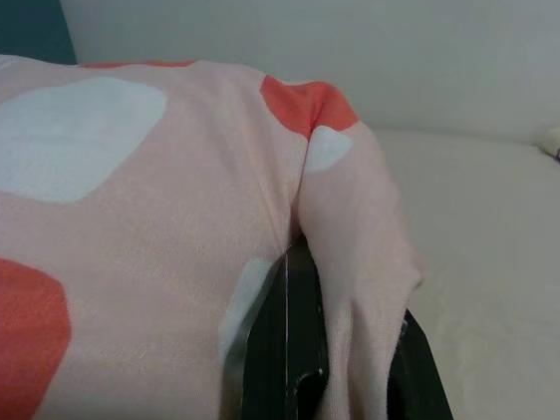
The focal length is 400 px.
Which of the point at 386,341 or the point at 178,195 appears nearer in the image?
the point at 386,341

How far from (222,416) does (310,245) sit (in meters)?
0.039

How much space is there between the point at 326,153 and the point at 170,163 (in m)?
0.042

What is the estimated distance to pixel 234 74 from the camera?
13.9 centimetres

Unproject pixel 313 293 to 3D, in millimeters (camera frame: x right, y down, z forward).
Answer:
(6, 16, 77)

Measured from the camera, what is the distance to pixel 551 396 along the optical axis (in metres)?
0.386

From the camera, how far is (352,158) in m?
0.107

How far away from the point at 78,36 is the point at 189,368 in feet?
3.377

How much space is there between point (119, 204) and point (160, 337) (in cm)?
2.9

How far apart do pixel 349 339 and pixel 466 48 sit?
94.9cm

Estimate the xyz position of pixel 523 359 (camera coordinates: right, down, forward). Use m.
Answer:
(0.257, 0.157, 0.418)

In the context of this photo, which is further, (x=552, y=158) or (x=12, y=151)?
(x=552, y=158)

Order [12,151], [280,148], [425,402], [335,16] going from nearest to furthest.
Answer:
[425,402] < [12,151] < [280,148] < [335,16]

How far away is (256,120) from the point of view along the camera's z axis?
12.1cm

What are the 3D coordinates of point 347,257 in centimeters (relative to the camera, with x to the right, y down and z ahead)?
(1.3, 0.9, 7.9)

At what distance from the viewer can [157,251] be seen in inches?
3.25

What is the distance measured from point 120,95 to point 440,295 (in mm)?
467

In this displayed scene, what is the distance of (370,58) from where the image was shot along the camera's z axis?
2.875 feet

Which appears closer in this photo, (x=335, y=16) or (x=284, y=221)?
(x=284, y=221)

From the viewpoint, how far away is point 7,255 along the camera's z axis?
0.072 metres

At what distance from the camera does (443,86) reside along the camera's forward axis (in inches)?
35.00

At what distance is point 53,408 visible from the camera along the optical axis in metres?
0.064

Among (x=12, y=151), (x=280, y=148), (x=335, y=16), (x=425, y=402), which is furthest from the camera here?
(x=335, y=16)
